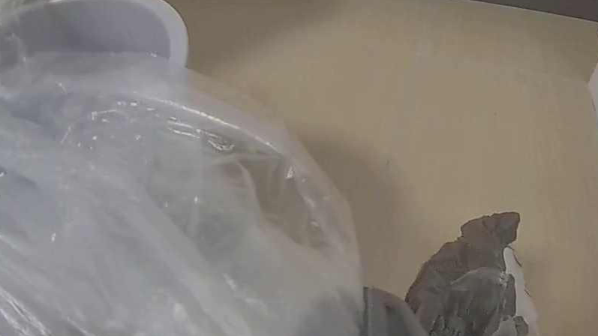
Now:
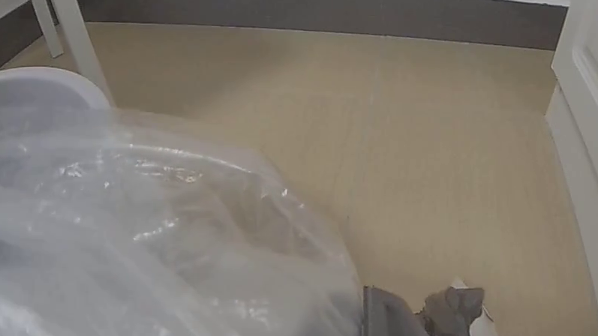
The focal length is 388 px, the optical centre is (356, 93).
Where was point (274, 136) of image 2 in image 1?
[322, 82]
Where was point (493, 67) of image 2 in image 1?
[539, 32]
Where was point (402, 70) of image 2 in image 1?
[449, 28]
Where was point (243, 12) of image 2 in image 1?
out of view
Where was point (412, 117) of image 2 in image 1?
[457, 73]
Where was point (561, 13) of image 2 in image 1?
out of view
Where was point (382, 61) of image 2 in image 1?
[430, 18]
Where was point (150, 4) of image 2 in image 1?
out of view
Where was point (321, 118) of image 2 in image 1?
[368, 67]
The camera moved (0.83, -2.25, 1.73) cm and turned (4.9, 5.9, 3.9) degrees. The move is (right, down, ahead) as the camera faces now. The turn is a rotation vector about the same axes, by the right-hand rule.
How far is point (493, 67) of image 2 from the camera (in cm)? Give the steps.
In image 1: (539, 32)
Lens distortion: too large to triangulate
Depth by eye ≈ 65.7 cm
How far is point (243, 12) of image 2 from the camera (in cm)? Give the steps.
In image 1: out of view, so can't triangulate
Depth by eye ≈ 74.9 cm
